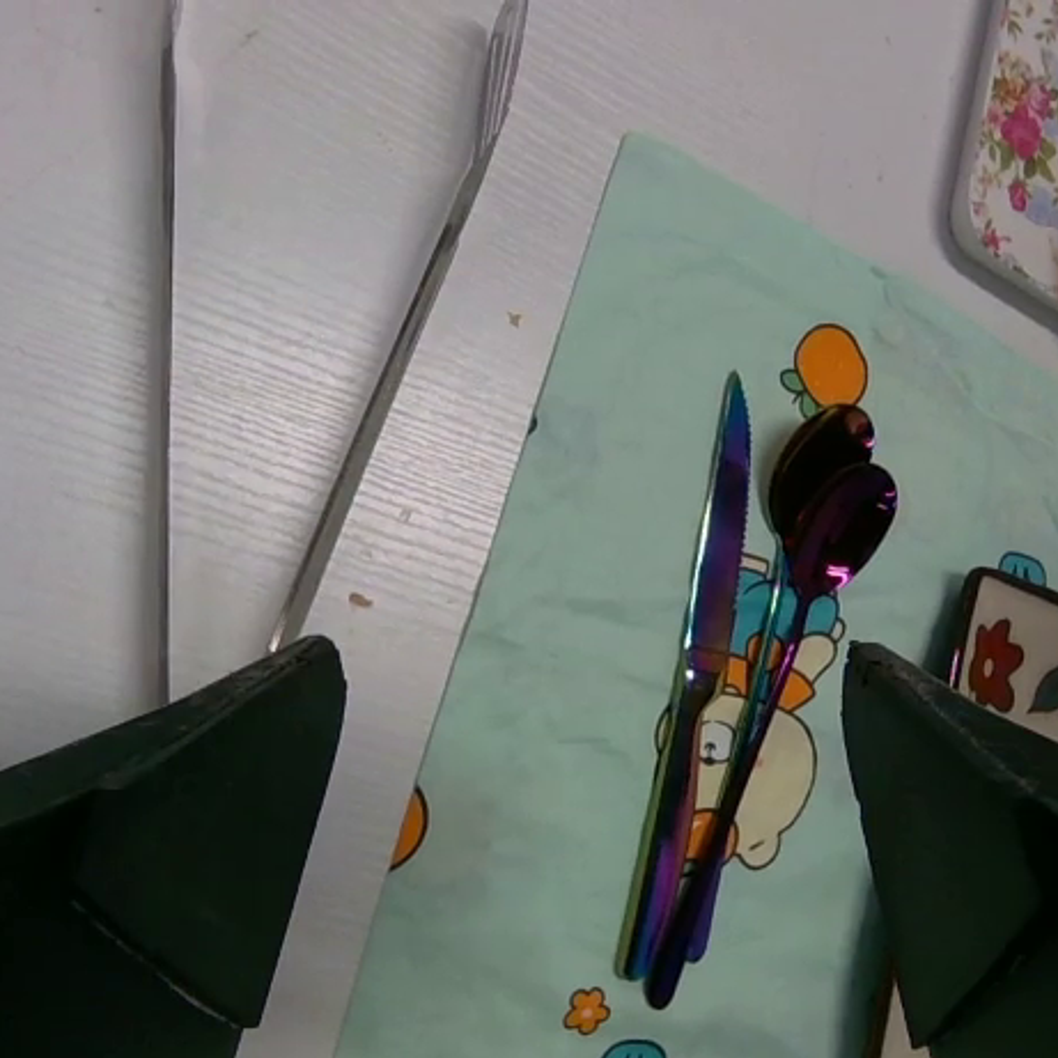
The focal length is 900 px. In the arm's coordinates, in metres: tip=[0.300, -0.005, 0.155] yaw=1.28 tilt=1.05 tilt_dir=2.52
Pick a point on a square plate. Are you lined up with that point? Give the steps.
Square plate: pixel (1033, 189)
Where the gripper would land if lowered straight down: (382, 648)
Gap right in the picture ≈ 0.286 m
Gap up in the picture ≈ 0.206 m
Picture right, in the arm's axes = (cos(yaw), sin(yaw)) = (cos(1.28), sin(1.28)) = (0.287, 0.958)
Picture up, in the arm's axes = (-sin(yaw), cos(yaw)) = (-0.958, 0.287)
Move = gap right × picture right + gap up × picture up = 0.286 × (0.287, 0.958) + 0.206 × (-0.958, 0.287) = (-0.115, 0.333) m
New position = tip + move = (0.300, -0.005) + (-0.115, 0.333) = (0.185, 0.328) m
Distance to move = √((-0.115)² + 0.333²) = 0.352 m
Lined up (within 0.02 m)? 0.352 ≥ 0.02, so no
